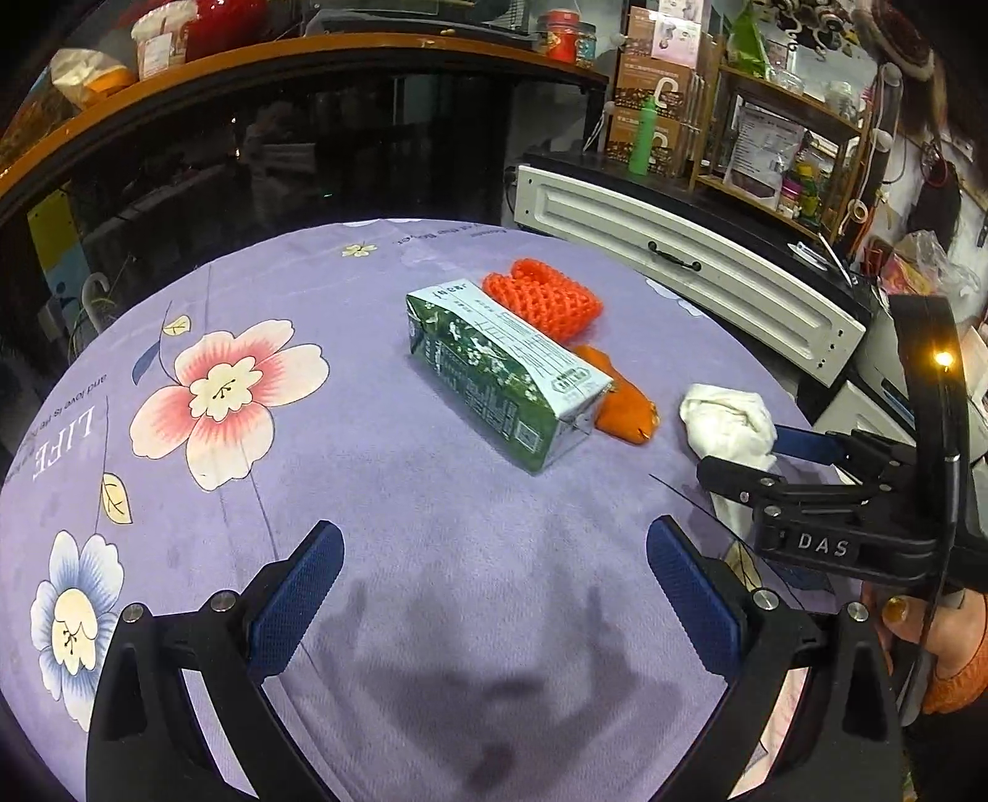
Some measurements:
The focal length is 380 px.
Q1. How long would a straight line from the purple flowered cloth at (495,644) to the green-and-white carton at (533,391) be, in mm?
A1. Estimated: 107 millimeters.

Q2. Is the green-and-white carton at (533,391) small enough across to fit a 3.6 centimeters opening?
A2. No

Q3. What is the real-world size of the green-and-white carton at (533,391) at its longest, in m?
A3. It's about 0.118 meters long.

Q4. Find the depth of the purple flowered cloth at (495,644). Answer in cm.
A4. About 13.1 centimeters from the camera.

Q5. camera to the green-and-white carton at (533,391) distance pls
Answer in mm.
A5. Maybe 161 millimeters.

